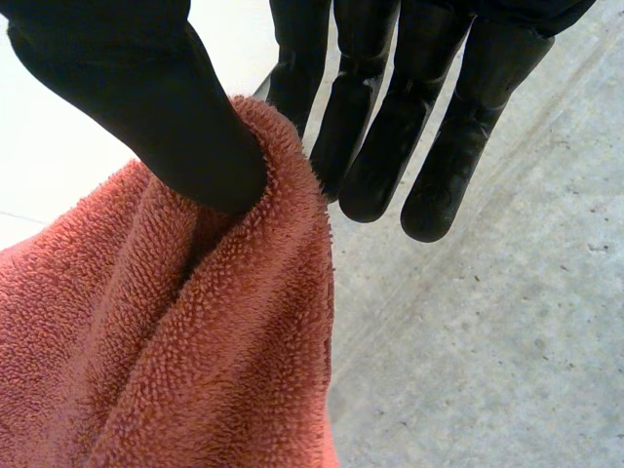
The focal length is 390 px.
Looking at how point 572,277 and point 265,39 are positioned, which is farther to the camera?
point 265,39

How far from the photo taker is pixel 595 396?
530 mm

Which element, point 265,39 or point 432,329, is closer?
point 432,329

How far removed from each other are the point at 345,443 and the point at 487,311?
32.6 cm

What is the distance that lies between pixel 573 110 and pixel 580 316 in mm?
336

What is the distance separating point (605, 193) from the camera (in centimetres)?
58.4

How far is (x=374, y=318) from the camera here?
0.683 m

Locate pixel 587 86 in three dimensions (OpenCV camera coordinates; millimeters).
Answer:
(465, -241, 634)

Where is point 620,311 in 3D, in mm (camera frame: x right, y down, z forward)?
(444, 115, 541)

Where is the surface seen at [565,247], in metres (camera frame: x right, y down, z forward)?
(0.397, 0.025, 0.589)

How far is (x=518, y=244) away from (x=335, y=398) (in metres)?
0.404

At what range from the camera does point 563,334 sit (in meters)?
0.562

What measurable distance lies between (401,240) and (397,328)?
0.510ft

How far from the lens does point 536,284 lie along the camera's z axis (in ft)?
1.944

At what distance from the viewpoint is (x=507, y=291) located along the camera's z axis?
607 millimetres

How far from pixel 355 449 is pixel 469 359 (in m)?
0.244

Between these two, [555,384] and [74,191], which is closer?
[555,384]

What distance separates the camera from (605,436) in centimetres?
51.5

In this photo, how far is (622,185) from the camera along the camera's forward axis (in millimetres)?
577

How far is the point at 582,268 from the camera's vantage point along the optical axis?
1.879 feet

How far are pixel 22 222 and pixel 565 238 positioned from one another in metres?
0.940
